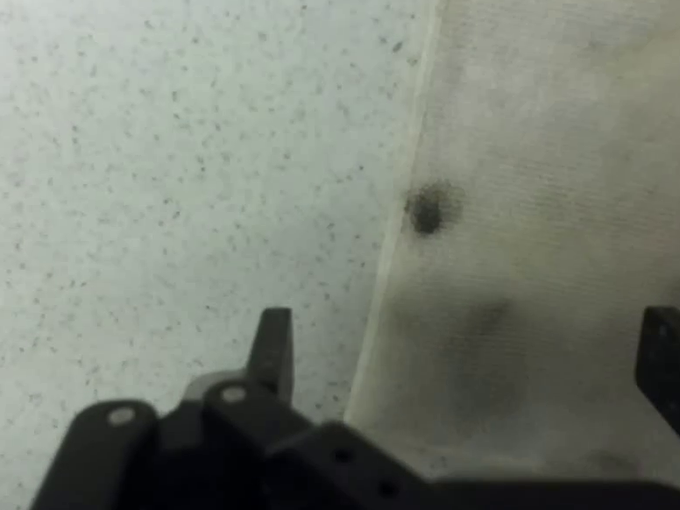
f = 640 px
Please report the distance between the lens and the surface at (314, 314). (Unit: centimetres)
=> 21.0
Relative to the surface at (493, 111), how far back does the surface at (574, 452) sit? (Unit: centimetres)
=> 3.8
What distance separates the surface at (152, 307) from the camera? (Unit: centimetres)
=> 21.3
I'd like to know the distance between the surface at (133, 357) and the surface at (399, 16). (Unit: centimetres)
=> 14.0
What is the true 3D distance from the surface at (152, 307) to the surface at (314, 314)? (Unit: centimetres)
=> 5.3
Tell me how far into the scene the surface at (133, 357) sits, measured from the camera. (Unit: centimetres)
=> 22.0
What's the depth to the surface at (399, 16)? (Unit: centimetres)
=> 17.7
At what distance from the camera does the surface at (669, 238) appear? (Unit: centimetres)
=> 19.3
